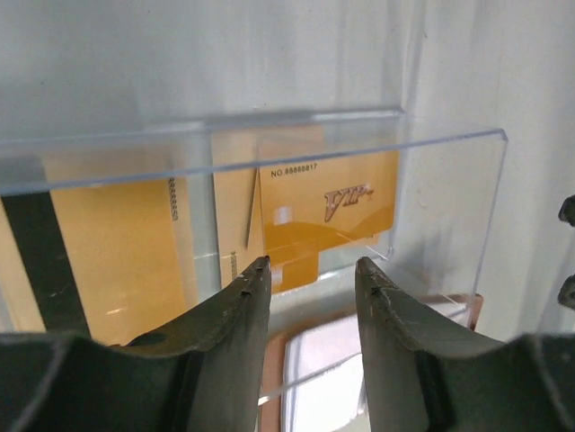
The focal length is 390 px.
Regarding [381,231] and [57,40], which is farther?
[381,231]

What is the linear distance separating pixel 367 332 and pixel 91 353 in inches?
3.22

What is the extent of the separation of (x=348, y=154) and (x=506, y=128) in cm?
14.2

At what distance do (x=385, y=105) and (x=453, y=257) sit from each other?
14.0cm

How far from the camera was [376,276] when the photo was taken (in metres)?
0.117

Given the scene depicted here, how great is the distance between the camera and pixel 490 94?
0.241 meters

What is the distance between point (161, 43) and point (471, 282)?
28.1 centimetres

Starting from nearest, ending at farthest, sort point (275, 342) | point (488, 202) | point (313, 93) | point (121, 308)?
point (121, 308), point (313, 93), point (275, 342), point (488, 202)

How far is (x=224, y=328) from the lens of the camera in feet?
0.269

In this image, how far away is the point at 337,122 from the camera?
7.60 inches

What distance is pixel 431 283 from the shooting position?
28.0 centimetres

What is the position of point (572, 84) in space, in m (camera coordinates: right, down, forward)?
(0.221, -0.102, 0.281)

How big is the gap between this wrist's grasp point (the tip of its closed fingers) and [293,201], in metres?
0.051

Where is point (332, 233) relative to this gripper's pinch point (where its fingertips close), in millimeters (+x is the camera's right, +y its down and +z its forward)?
(15, -10, 62)

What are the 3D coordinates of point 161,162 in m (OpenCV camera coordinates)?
(-0.050, -0.022, 0.160)

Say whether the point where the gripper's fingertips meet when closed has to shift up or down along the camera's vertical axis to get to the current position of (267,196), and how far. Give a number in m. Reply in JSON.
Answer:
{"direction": "up", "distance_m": 0.028}

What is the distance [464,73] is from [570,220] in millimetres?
104

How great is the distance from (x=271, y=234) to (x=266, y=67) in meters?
0.077

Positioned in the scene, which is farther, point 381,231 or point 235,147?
point 381,231

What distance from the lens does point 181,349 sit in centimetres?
6.6

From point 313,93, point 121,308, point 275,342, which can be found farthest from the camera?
point 275,342

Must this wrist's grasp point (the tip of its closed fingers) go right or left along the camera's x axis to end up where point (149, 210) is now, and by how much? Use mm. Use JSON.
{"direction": "left", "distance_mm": 61}

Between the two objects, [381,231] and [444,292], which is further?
[444,292]

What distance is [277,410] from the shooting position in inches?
9.26

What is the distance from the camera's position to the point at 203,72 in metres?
0.155

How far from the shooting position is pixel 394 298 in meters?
0.098

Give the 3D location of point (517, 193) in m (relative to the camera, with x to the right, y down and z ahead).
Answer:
(0.185, -0.018, 0.295)
